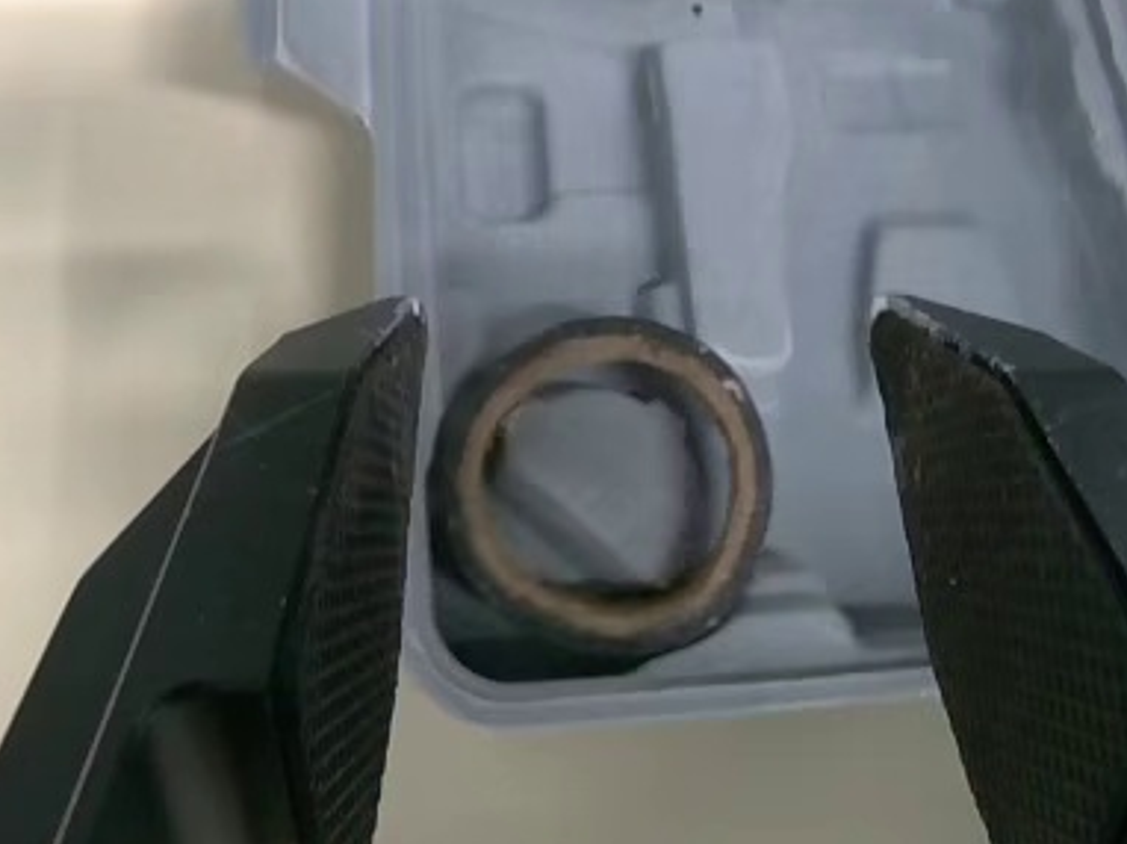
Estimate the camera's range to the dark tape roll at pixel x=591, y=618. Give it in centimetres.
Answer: Approximately 14.0cm.
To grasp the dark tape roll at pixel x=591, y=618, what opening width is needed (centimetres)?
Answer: 4.2cm or so.
